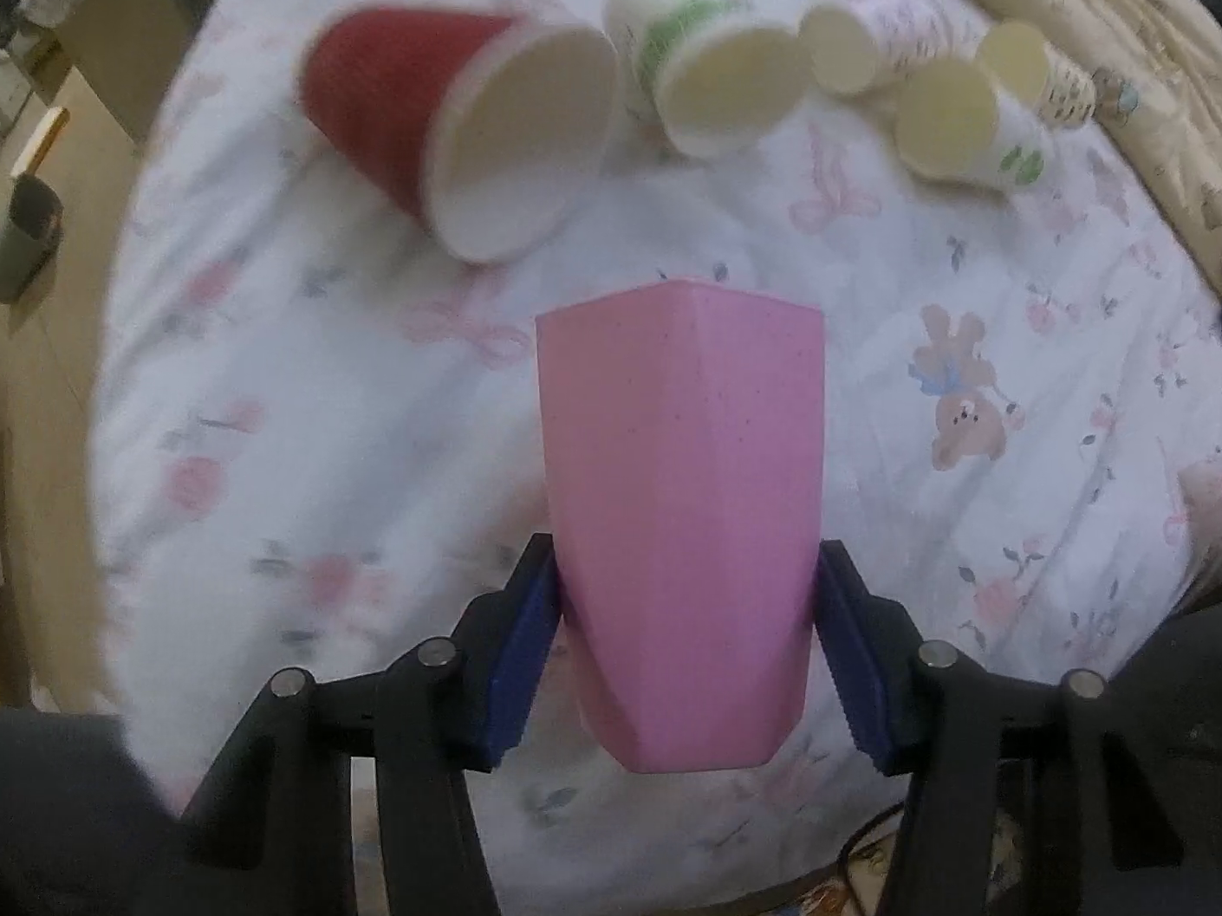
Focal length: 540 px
Question: To shift a zoomed-in viewing window from the pink cup at <684, 404> over to the red cup at <477, 119>, would the window move right or left?
Answer: left

Question: If I drag the red cup at <477, 119> straight away from the pink cup at <684, 404>, which way does it move in the image, left or right?
Answer: left

